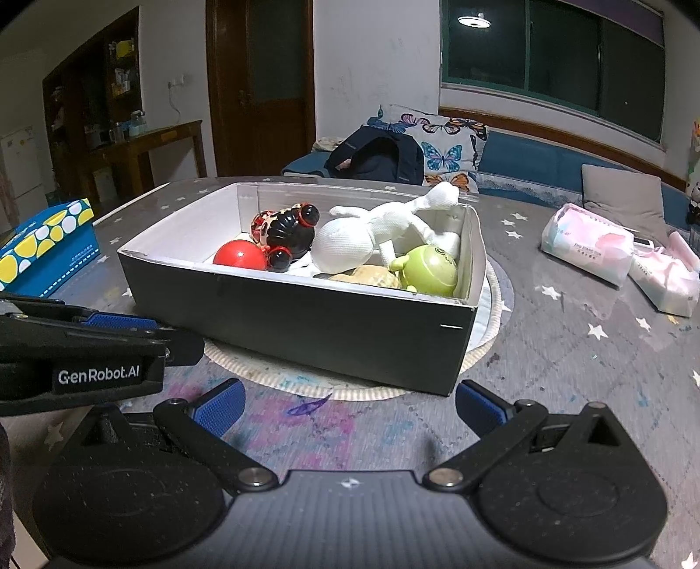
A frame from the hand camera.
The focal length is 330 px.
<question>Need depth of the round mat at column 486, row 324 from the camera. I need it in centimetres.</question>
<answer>Roughly 25.4cm from the viewpoint.</answer>
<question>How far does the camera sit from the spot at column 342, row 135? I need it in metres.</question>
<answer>Depth: 1.862m.</answer>
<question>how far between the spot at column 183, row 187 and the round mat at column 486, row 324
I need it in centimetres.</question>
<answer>About 69.1cm, straight-line.</answer>
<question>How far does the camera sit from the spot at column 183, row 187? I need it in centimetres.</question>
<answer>It's roughly 64.1cm from the lens.</answer>
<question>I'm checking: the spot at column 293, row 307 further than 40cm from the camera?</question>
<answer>Nope.</answer>
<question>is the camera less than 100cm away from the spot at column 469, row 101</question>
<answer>Nope.</answer>
